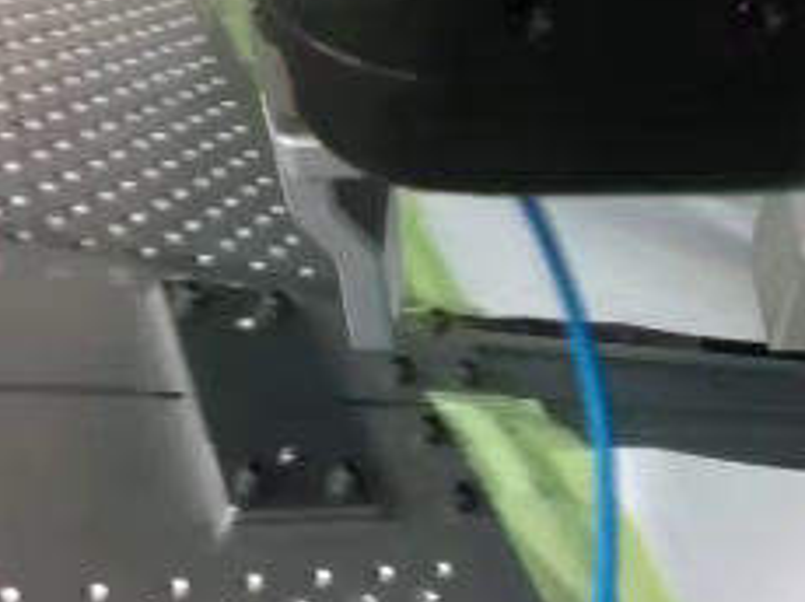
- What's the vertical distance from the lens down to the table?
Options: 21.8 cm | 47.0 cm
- 21.8 cm
